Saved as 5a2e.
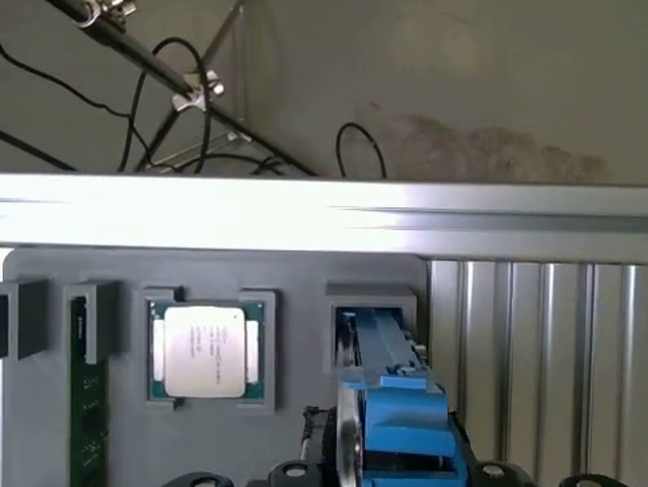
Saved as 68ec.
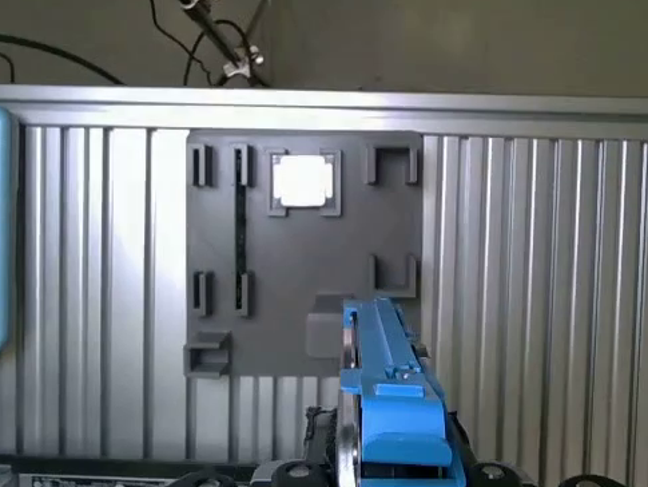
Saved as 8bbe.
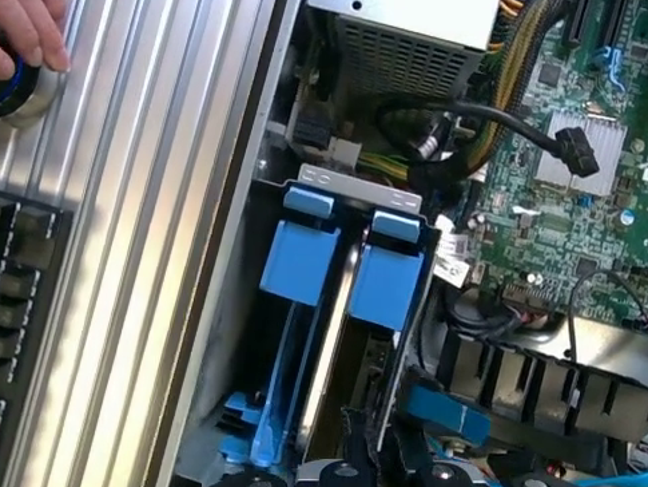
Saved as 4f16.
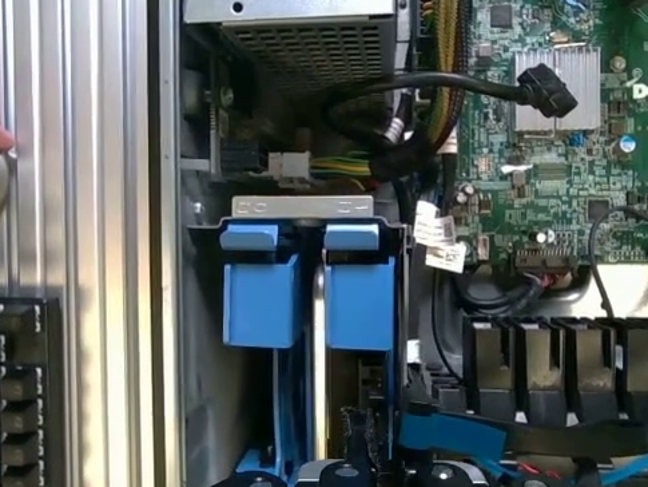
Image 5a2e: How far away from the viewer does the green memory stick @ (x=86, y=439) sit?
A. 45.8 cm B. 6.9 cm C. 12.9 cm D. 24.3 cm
D.
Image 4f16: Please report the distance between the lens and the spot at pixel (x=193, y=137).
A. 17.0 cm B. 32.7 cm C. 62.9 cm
A.
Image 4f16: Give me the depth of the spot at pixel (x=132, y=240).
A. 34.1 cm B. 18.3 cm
A.
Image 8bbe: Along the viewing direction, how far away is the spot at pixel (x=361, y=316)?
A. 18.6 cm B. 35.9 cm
A.
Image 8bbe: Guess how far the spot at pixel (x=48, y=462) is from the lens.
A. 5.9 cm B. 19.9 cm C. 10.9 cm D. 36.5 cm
D.
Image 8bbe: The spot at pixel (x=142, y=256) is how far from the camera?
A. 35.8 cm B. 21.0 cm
A.
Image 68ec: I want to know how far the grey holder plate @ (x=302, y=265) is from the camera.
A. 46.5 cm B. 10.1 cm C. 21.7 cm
A.
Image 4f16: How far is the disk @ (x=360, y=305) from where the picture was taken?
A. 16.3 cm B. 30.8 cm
A.
